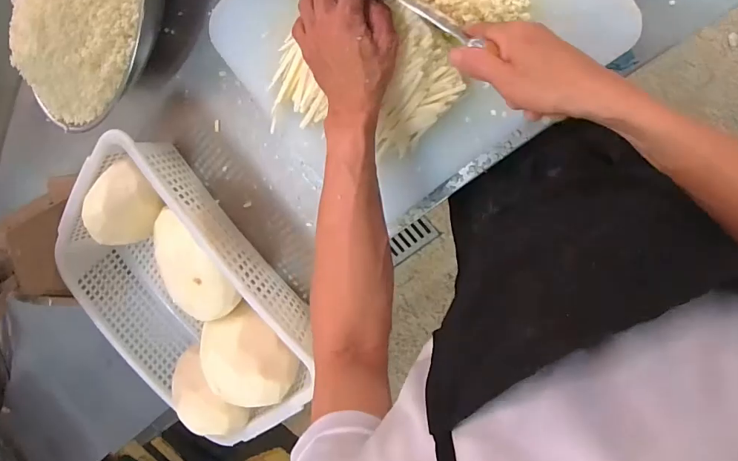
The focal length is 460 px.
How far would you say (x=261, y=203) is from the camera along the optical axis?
0.620 meters

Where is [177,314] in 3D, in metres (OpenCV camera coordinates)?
(-0.357, 0.147, 0.774)

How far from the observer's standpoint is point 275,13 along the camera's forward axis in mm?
474

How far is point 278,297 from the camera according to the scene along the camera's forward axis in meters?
0.593

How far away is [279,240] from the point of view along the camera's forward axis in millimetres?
633

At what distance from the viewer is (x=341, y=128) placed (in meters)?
0.411

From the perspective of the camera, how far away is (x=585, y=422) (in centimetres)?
18.1

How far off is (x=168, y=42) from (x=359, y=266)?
0.441 meters

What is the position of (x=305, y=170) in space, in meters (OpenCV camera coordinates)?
(-0.082, -0.074, 0.570)

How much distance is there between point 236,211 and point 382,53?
347mm

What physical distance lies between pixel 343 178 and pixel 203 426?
19.50 inches

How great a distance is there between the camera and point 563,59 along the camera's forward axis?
29.4 cm

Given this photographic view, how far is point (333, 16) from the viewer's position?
0.385m

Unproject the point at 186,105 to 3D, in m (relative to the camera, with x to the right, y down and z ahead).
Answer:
(-0.273, -0.171, 0.608)

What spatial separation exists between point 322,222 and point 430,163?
0.145 m

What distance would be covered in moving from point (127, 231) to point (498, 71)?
0.527 metres

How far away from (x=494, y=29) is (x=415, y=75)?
0.102 metres

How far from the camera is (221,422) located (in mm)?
649
